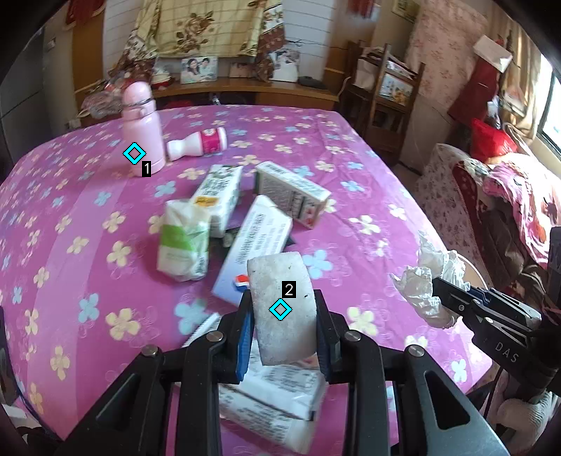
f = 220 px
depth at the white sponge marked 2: 10 cm.
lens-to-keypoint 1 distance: 28 cm.
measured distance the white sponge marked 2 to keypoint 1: 35 cm.
